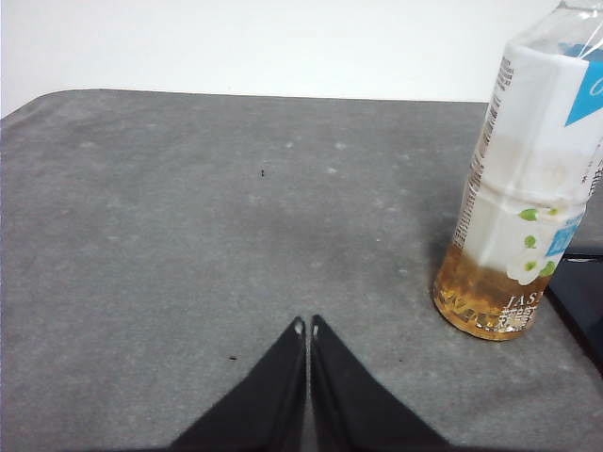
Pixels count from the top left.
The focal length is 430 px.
- Please tell me the depth of the surface at <260, 314> as seen from the camera. Tell me briefly.
- I'd say 28.5 cm.
- How far is the surface at <212, 103> from where the picture was taken? Tell me briefly.
- I'd say 63.3 cm.
- How far is the surface at <164, 185> from where the picture was taken? Tell me briefly.
- The camera is 42.2 cm from the surface at <164, 185>.
- the surface at <178, 92> or the surface at <341, 289> nearer to camera
Tell me briefly.
- The surface at <341, 289> is nearer.
- What depth does the camera see the surface at <6, 402> at? Tell me briefly.
- I'd say 22.4 cm.
- Tell me the distance from the viewpoint to the surface at <535, 226>. Tell me briefly.
- About 21.9 cm.
